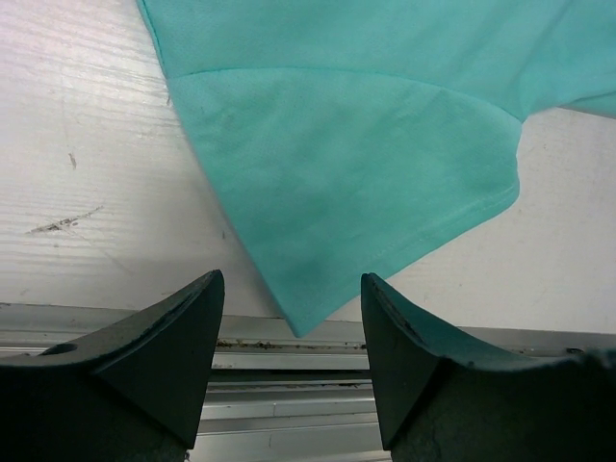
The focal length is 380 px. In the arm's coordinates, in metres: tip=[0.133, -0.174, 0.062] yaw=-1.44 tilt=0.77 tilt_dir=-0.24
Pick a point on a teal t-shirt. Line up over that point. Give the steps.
Teal t-shirt: at (367, 145)
Where the gripper would land: (267, 254)
Offset right in the image ≈ 0.053 m
Offset up in the image ≈ 0.055 m
Image right, in the arm's axes = (cos(yaw), sin(yaw)) = (cos(-1.44), sin(-1.44)) = (0.130, -0.991)
Image up, in the arm's axes = (-sin(yaw), cos(yaw)) = (0.991, 0.130)
Move = offset right × image right + offset up × image up = 0.053 × (0.130, -0.991) + 0.055 × (0.991, 0.130) = (0.061, -0.045) m
Goal = tip + move = (0.133, -0.174) + (0.061, -0.045) = (0.194, -0.219) m
Length of the move = √(0.061² + (-0.045)²) = 0.076 m
Already lined up (within 0.02 m)? 0.076 ≥ 0.02, so no
